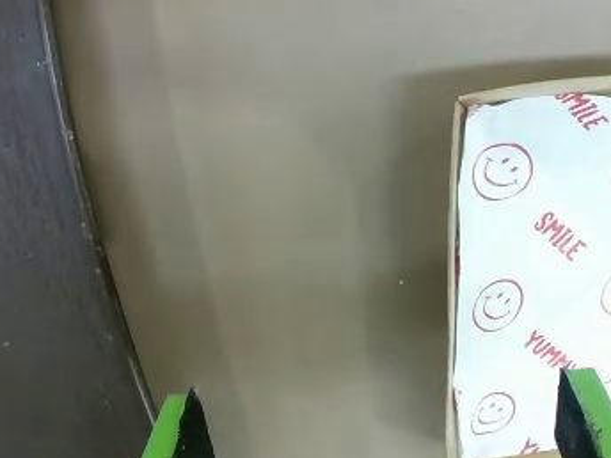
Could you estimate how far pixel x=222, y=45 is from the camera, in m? About 0.172 m
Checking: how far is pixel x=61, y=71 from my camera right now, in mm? About 176 mm
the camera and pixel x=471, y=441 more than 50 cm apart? No
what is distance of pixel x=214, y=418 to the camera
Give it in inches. About 8.5 in
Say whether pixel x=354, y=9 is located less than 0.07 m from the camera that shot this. No
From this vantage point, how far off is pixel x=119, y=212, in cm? About 19.0 cm
